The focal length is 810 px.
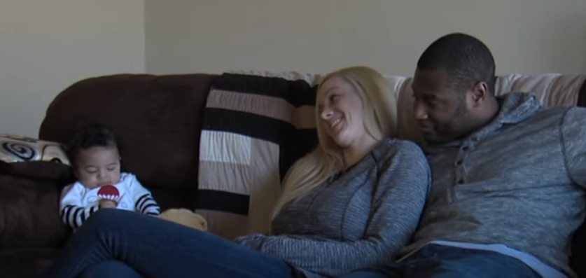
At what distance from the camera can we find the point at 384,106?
209cm

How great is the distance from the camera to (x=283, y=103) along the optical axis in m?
2.34

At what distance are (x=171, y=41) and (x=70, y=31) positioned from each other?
476 mm

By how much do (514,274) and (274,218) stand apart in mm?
687

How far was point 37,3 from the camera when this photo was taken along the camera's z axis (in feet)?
11.4

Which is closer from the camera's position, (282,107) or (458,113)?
(458,113)

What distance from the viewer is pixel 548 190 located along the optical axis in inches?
69.8

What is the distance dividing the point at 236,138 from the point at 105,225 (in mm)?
659

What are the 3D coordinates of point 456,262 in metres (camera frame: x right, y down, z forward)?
(0.32, 0.24, 1.60)

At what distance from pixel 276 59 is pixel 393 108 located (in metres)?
1.47

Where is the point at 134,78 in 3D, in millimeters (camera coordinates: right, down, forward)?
(-508, -193, 2609)

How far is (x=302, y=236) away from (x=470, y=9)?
1.44 meters

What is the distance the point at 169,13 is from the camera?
3.84 metres

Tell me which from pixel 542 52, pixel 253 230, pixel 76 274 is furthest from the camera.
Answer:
pixel 542 52

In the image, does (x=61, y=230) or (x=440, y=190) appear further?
(x=61, y=230)

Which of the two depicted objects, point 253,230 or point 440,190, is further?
point 253,230

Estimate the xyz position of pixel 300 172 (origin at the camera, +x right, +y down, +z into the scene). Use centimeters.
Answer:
(2, 9, 214)

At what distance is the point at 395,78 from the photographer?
7.34 feet

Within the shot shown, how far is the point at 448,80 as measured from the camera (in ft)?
6.18

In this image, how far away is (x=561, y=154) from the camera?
1.77 m

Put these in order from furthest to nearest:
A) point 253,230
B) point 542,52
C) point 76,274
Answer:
point 542,52 → point 253,230 → point 76,274

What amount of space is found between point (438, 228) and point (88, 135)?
112 centimetres

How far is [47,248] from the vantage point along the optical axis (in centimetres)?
220
